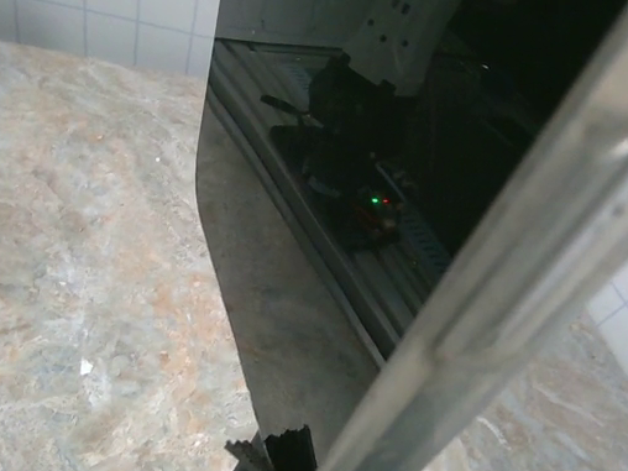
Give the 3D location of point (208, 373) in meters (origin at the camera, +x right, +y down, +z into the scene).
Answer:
(-0.082, 0.107, 0.370)

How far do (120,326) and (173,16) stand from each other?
455 millimetres

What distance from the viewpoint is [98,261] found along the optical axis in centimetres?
40.7

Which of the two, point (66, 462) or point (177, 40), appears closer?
point (66, 462)

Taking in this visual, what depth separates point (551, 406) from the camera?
1.498 feet

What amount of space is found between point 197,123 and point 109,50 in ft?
0.66

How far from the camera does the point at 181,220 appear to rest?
468 mm

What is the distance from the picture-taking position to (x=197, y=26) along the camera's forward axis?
0.66m

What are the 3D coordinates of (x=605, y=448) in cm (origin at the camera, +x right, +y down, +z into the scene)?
(27.2, 19.8, 44.2)

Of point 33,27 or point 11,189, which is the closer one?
point 11,189

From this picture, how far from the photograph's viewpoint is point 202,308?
0.41m

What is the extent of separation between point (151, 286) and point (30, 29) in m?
0.44

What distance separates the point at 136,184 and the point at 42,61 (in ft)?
0.75

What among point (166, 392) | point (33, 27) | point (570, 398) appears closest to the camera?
point (166, 392)

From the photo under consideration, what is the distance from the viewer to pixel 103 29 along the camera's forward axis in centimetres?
64.2

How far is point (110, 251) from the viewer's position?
1.370 ft

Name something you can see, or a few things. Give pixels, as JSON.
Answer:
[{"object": "glossy screen", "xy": [404, 141]}]

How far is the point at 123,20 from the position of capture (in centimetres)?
63.8
